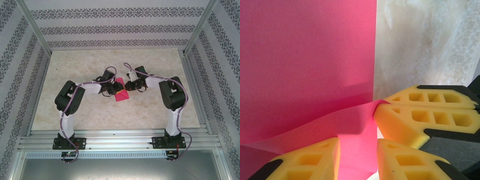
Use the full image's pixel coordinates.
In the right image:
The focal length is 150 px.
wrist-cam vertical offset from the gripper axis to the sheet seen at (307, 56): 55 mm up.
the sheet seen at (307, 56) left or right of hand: Left.
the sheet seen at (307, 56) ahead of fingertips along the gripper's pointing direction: 5 mm.
